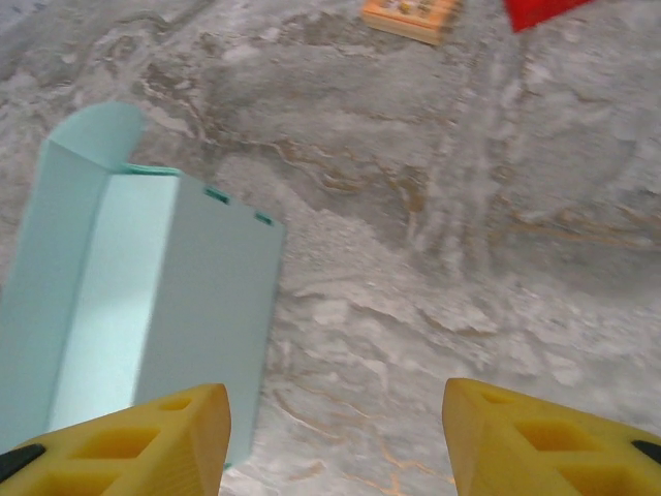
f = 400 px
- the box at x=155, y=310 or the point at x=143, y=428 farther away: box at x=155, y=310
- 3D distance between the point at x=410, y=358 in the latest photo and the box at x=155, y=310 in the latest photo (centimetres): 13
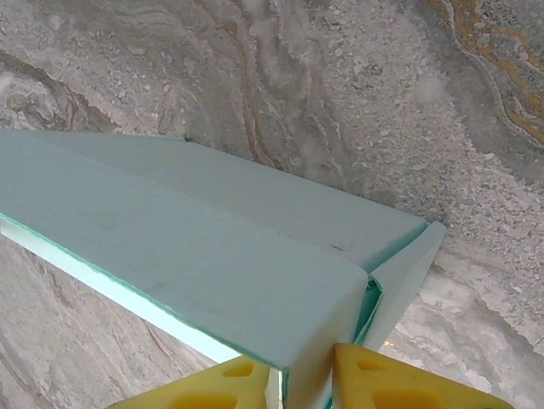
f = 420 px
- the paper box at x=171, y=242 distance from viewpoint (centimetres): 10
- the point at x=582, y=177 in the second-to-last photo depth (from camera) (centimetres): 20
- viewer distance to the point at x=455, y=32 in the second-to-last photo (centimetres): 25
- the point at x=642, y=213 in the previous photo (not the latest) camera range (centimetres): 18
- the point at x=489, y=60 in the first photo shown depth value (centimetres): 23
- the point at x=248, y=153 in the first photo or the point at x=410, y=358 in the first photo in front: point at x=410, y=358 in the first photo
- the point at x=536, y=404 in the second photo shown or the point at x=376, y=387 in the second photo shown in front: point at x=376, y=387 in the second photo shown
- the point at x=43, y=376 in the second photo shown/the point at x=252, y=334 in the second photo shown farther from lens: point at x=43, y=376 in the second photo shown
